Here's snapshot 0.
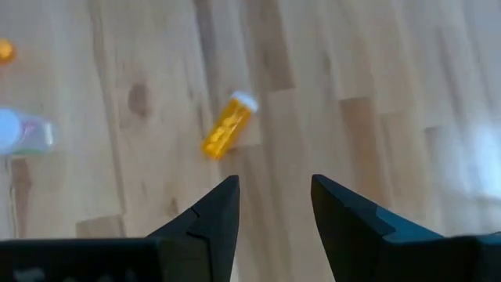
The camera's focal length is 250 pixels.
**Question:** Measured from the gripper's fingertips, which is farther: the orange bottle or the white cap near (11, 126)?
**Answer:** white cap

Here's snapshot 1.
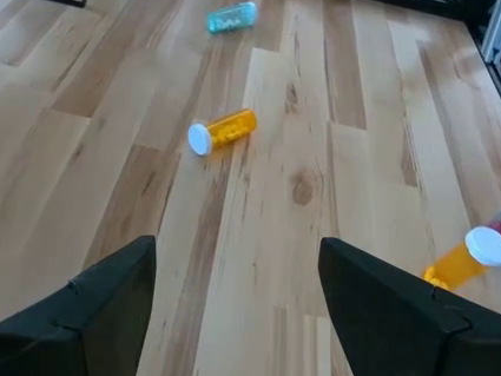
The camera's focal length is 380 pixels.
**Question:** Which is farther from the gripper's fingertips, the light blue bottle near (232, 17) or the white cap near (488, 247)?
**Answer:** light blue bottle

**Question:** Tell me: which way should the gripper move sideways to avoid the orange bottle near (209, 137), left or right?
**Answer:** right

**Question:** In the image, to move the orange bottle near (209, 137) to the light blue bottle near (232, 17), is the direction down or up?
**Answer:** up

